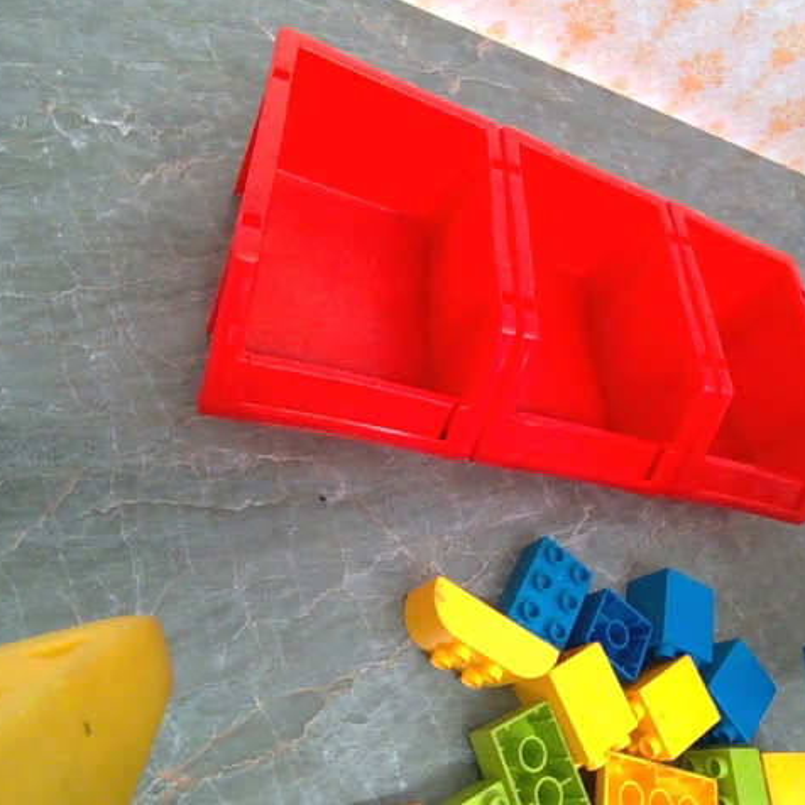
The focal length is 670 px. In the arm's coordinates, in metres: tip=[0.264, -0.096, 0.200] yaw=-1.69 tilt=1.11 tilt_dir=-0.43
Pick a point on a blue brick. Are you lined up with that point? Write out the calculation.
Blue brick: at (607, 619)
Spot straight below the gripper: (211, 751)
Gap right in the picture ≈ 0.169 m
Gap up in the picture ≈ 0.063 m
Picture right, in the arm's axes = (cos(yaw), sin(yaw)) = (cos(-1.69), sin(-1.69)) = (-0.119, -0.993)
Picture up, in the arm's axes = (-sin(yaw), cos(yaw)) = (0.993, -0.119)
Move = gap right × picture right + gap up × picture up = 0.169 × (-0.119, -0.993) + 0.063 × (0.993, -0.119) = (0.042, -0.175) m
Target = tip + move = (0.264, -0.096) + (0.042, -0.175) = (0.306, -0.271) m
Length of the move = √(0.042² + (-0.175)²) = 0.180 m
Lined up (within 0.02 m)? 0.180 ≥ 0.02, so no
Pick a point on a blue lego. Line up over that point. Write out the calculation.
Blue lego: at (543, 594)
Spot straight below the gripper: (211, 751)
Gap right in the picture ≈ 0.131 m
Gap up in the picture ≈ 0.069 m
Picture right, in the arm's axes = (cos(yaw), sin(yaw)) = (cos(-1.69), sin(-1.69)) = (-0.119, -0.993)
Picture up, in the arm's axes = (-sin(yaw), cos(yaw)) = (0.993, -0.119)
Move = gap right × picture right + gap up × picture up = 0.131 × (-0.119, -0.993) + 0.069 × (0.993, -0.119) = (0.053, -0.138) m
Target = tip + move = (0.264, -0.096) + (0.053, -0.138) = (0.317, -0.234) m
Length of the move = √(0.053² + (-0.138)²) = 0.148 m
Lined up to begin with (within 0.02 m)? 0.148 ≥ 0.02, so no
